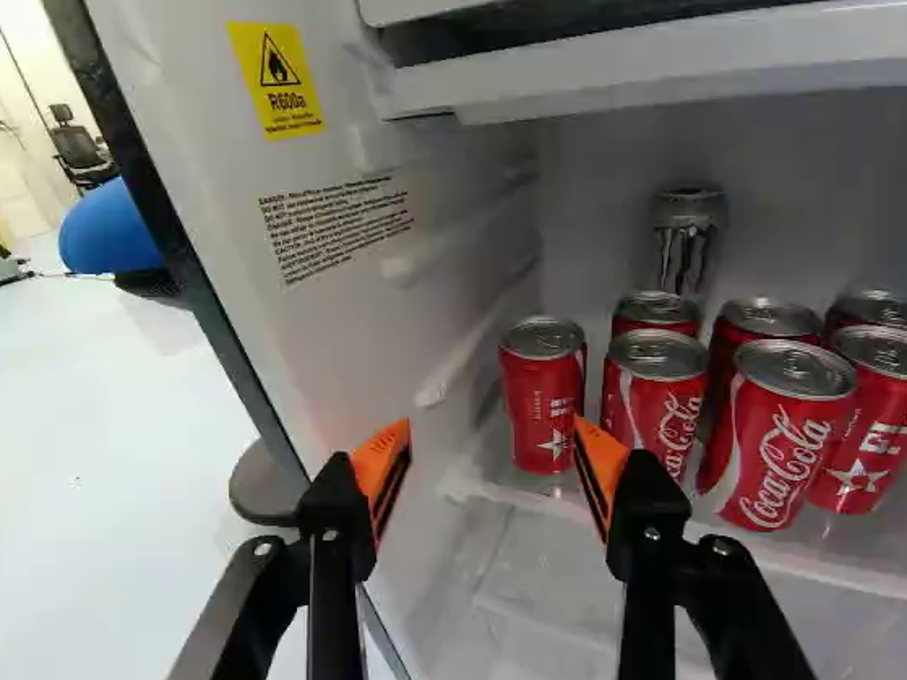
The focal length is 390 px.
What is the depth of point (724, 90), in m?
0.146
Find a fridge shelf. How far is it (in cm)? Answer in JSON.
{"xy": [829, 570], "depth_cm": 21.1}
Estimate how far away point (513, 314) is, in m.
0.377
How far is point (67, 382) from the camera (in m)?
1.257
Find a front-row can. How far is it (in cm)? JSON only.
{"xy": [656, 400], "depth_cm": 20.6}
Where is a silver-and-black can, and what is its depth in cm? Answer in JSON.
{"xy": [688, 236], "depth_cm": 32.5}
